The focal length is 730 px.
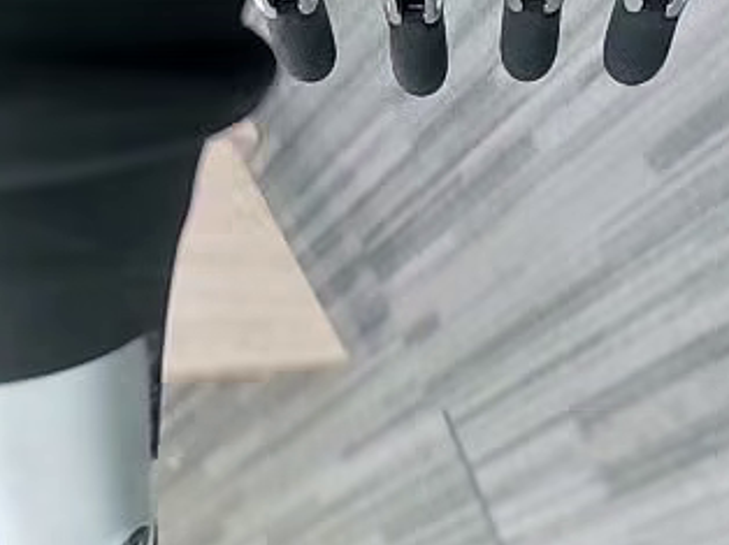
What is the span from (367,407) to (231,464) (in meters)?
0.330

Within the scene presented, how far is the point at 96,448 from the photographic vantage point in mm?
63

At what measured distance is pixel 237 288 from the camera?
34.47 inches

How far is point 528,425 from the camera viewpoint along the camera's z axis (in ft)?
2.553

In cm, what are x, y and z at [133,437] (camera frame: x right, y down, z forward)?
(-2.1, 1.5, 6.7)

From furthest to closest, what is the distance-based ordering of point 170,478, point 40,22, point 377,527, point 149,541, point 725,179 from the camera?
point 170,478
point 377,527
point 725,179
point 149,541
point 40,22

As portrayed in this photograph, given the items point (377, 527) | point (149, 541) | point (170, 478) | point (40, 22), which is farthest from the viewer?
point (170, 478)

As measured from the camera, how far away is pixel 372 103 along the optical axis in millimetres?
936

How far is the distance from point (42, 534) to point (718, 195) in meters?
0.668

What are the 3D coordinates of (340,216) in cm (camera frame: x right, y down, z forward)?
(-3.3, -7.5, 98.3)

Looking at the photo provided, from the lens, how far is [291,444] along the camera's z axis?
105.8 centimetres

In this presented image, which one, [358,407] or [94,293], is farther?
[358,407]

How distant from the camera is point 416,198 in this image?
2.895ft

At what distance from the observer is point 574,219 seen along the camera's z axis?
732 millimetres

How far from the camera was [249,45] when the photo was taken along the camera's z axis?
6.1 cm

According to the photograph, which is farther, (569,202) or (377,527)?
(377,527)

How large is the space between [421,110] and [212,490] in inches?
27.77

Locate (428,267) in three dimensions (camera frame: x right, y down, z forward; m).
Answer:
(0.077, -0.005, 0.871)

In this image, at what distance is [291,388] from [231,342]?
0.867 feet

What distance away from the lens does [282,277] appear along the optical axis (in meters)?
0.936

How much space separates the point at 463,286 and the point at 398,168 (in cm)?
17.7

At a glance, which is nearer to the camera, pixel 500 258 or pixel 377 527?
pixel 500 258

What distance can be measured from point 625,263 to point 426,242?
0.827ft
